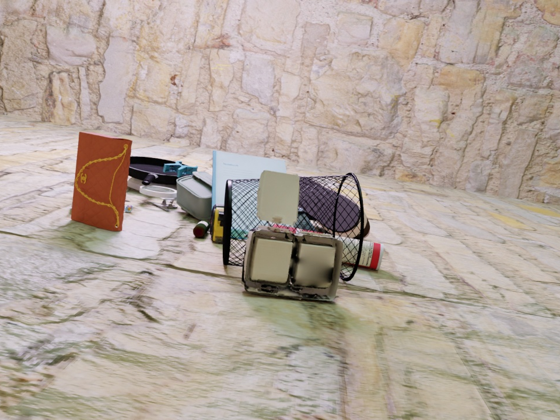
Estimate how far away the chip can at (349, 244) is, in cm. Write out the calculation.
Edges: (275, 227), (383, 249)
True size parallel to the image plane: about 21.5 cm
Apparent size = sqrt((383 - 275)^2 + (249 - 227)^2) = 110 px
Focal length: about 540 px
Distance from the camera = focal length * true size / apparent size = 540 * 21.5 / 110 = 105.5 cm
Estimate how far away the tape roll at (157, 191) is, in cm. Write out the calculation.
Edges: (139, 187), (176, 195)
True size parallel to the image plane: about 9.3 cm
Apparent size = sqrt((176 - 139)^2 + (195 - 187)^2) = 38 px
Distance from the camera = focal length * true size / apparent size = 540 * 9.3 / 38 = 132.2 cm
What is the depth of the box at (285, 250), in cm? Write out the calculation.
Edges: (292, 174), (292, 297)
True size parallel to the image plane: about 18.4 cm
Apparent size = 297 - 174 = 123 px
Distance from the camera = focal length * true size / apparent size = 540 * 18.4 / 123 = 80.8 cm
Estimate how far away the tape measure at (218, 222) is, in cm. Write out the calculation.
Edges: (218, 205), (216, 243)
True size parallel to the image plane: about 7.5 cm
Apparent size = sqrt((218 - 216)^2 + (243 - 205)^2) = 38 px
Distance from the camera = focal length * true size / apparent size = 540 * 7.5 / 38 = 106.6 cm
